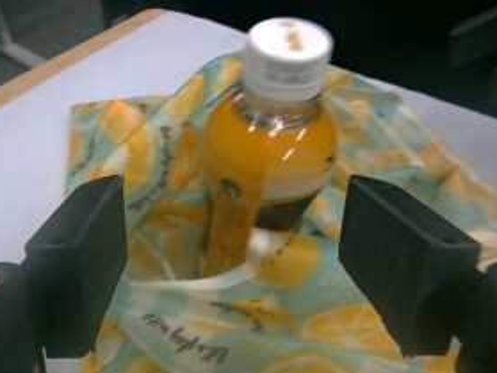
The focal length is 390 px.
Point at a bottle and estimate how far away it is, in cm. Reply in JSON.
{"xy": [271, 143], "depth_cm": 14.6}
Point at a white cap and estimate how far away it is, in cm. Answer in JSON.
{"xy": [289, 43], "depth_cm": 13.0}
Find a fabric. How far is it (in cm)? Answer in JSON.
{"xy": [253, 347], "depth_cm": 15.7}
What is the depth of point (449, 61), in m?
0.247
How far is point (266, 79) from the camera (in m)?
0.133
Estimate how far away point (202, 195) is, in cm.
22.6
